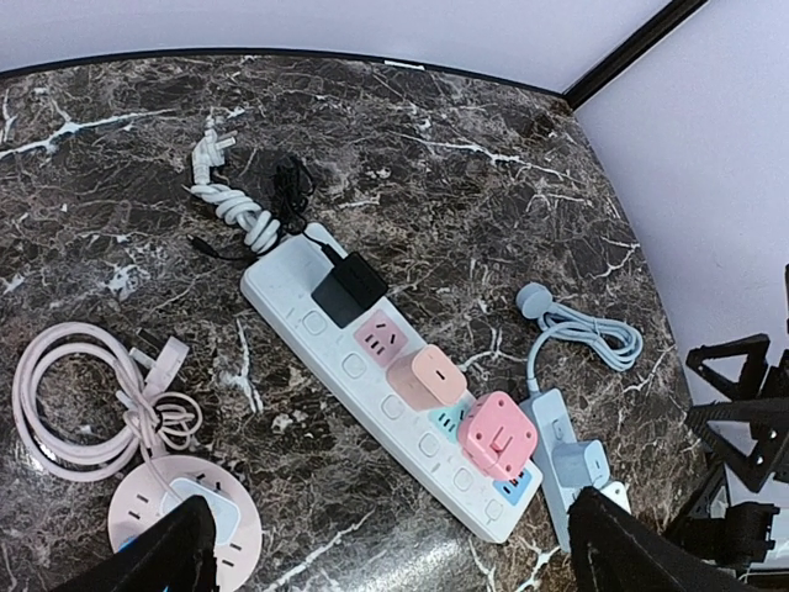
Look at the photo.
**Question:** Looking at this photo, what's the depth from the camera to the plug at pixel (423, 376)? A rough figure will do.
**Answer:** Approximately 27 centimeters.

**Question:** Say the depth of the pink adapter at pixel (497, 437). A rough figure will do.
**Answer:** About 31 centimeters from the camera.

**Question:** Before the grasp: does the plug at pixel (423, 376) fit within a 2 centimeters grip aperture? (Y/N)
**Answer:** N.

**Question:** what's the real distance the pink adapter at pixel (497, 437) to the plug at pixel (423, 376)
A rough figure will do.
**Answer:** Roughly 9 centimeters.

